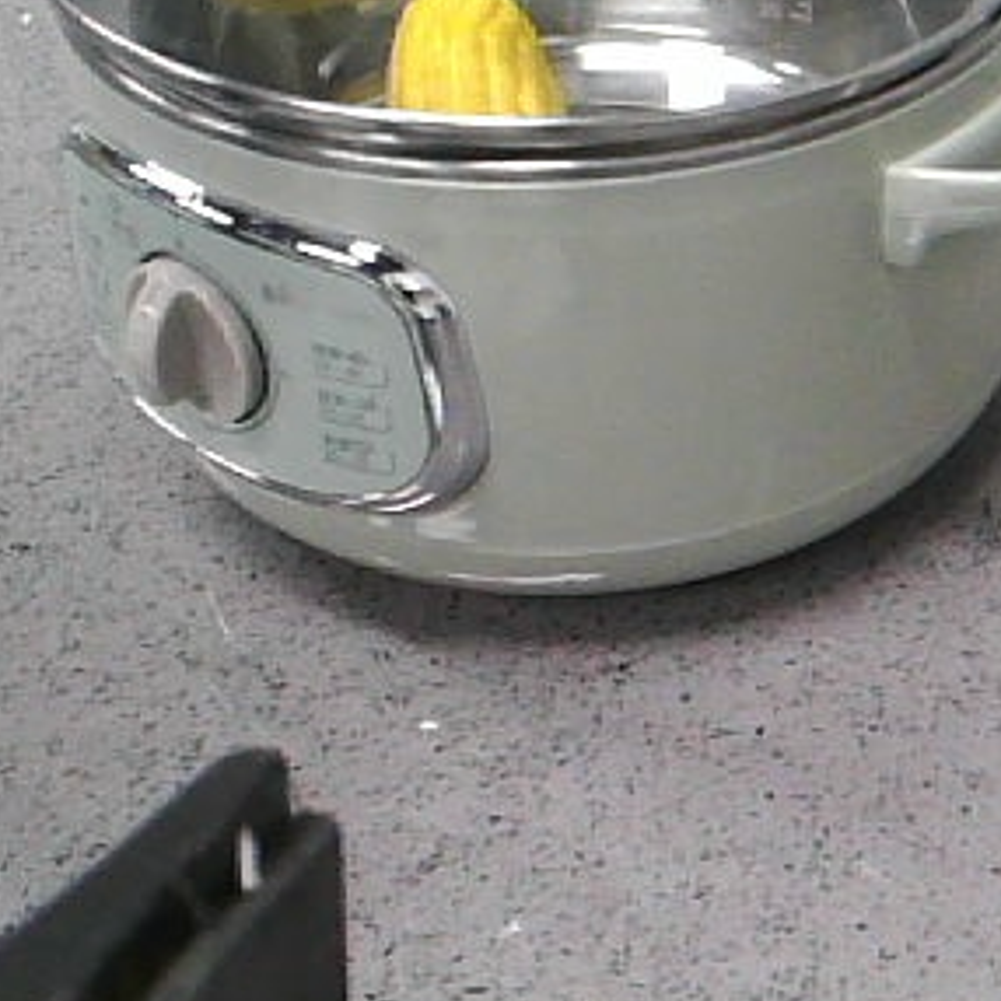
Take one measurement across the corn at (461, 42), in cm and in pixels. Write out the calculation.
True span ≈ 3.7 cm
Opposite edges: (397, 42), (537, 42)
Span in pixels = 537 − 397 = 140 px
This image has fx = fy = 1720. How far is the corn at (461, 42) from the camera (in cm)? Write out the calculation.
Distance from the camera = focal length × true span ÷ span in pixels = 1720 × 3.7 ÷ 140 = 45.5 cm
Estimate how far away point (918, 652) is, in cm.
41.7
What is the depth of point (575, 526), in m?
0.385
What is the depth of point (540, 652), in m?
0.417
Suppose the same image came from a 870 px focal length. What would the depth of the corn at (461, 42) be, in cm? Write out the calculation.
Distance from the camera = focal length × true span ÷ span in pixels = 870 × 3.7 ÷ 140 = 23.0 cm
